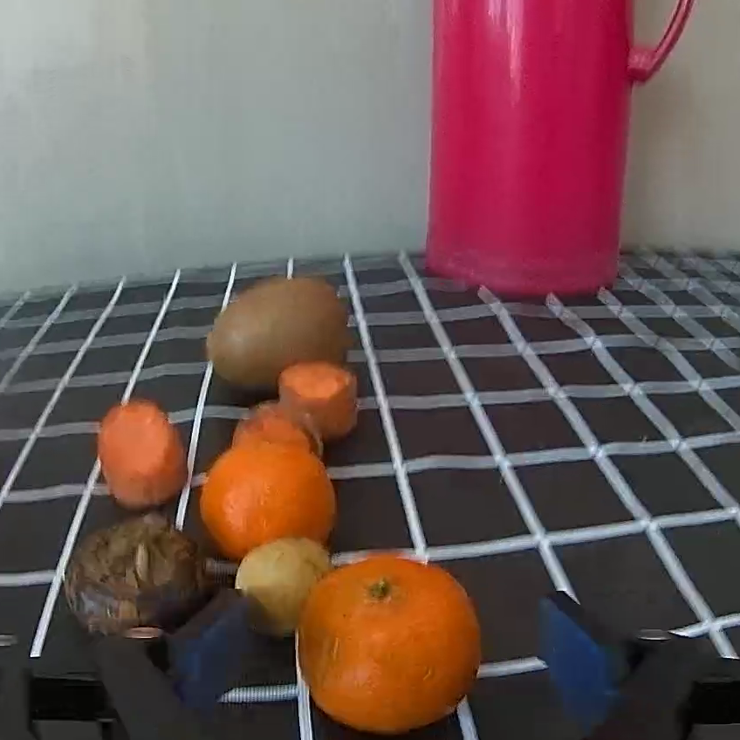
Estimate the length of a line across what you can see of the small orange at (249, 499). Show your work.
True size ≈ 3.9 cm
Endpoints: (201, 510), (331, 482)
Apparent size = sqrt((331 - 201)^2 + (510 - 482)^2) = 133 px
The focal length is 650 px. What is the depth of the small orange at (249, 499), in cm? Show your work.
Depth = focal length * true size / apparent size = 650 * 3.9 / 133 = 19.1 cm
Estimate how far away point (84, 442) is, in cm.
25.3
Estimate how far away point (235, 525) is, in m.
0.178
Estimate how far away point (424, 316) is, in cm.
36.2
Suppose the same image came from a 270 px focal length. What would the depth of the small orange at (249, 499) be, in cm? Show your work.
Depth = focal length * true size / apparent size = 270 * 3.9 / 133 = 7.9 cm
